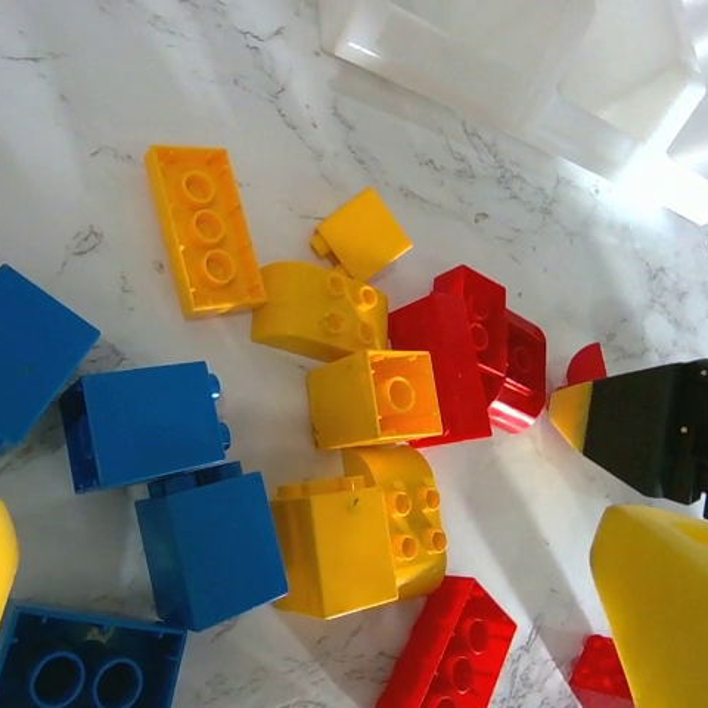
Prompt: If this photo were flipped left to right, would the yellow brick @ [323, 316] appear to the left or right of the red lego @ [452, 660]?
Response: right

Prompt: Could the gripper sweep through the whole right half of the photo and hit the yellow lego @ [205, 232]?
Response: no

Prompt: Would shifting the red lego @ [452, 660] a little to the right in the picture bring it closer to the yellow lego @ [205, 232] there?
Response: no

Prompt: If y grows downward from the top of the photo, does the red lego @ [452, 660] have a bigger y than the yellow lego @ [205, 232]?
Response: yes

